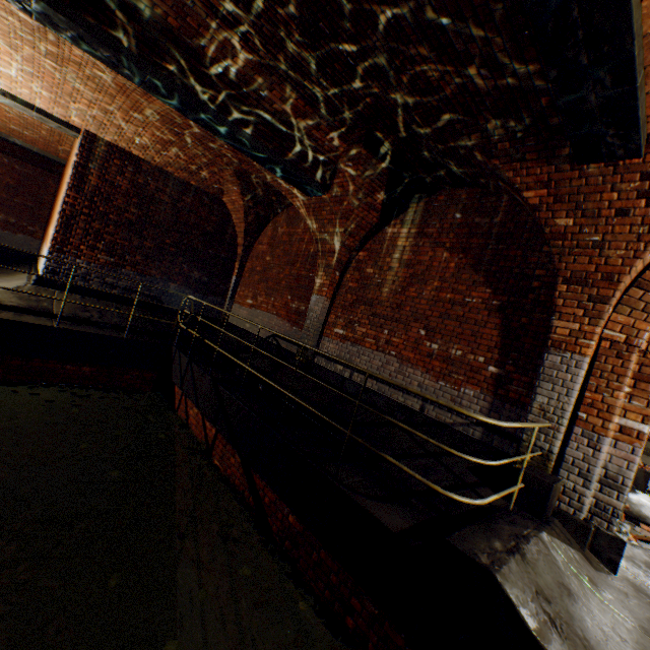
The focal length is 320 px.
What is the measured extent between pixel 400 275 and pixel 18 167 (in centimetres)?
1787

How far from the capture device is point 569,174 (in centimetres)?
386

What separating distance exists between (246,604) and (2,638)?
15.7 ft

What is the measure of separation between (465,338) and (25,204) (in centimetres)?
1919

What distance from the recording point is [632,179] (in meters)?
3.50

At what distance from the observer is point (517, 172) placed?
421cm

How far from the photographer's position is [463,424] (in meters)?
5.07

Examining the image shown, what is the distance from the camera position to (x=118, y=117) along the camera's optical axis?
24.0 ft

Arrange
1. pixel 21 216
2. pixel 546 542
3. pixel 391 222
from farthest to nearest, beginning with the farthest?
pixel 21 216, pixel 391 222, pixel 546 542

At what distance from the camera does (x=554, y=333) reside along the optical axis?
14.1 ft

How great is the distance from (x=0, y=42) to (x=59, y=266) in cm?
438

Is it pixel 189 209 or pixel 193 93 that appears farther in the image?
pixel 189 209

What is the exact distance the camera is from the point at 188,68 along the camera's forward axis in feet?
14.9

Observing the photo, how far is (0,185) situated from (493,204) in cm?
1930

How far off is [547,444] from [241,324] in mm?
8624

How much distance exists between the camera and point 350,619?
130 inches

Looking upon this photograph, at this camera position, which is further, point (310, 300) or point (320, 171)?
point (310, 300)

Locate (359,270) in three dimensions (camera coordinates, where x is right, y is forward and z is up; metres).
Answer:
(0.77, 7.34, 1.23)

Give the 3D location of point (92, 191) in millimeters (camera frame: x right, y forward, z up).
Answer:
(-5908, 8273, 3400)

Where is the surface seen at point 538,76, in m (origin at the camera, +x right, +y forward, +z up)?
(1.98, 3.01, 2.30)

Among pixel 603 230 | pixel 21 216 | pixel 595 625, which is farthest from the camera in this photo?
pixel 21 216

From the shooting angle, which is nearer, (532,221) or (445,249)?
(532,221)

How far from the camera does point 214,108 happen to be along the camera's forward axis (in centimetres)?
518
